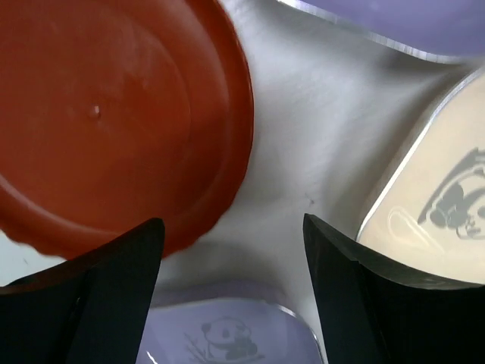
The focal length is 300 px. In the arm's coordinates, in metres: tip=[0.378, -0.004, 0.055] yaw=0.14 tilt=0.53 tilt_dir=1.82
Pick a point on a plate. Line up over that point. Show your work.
Plate: pixel (126, 113)
Where the gripper would land: (237, 201)
Offset right in the picture ≈ -0.057 m
Offset up in the picture ≈ 0.050 m
Picture right, in the arm's axes = (cos(yaw), sin(yaw)) = (cos(0.14), sin(0.14)) = (0.990, 0.140)
Picture up, in the arm's axes = (-sin(yaw), cos(yaw)) = (-0.140, 0.990)
Move = offset right * picture right + offset up * picture up = -0.057 * (0.990, 0.140) + 0.050 * (-0.140, 0.990) = (-0.063, 0.042) m
New position = tip + move = (0.378, -0.004) + (-0.063, 0.042) = (0.315, 0.038) m
Distance to move = sqrt((-0.063)^2 + 0.042^2) = 0.076 m
Lined up before moving (within 0.02 m)? 0.076 >= 0.02, so no
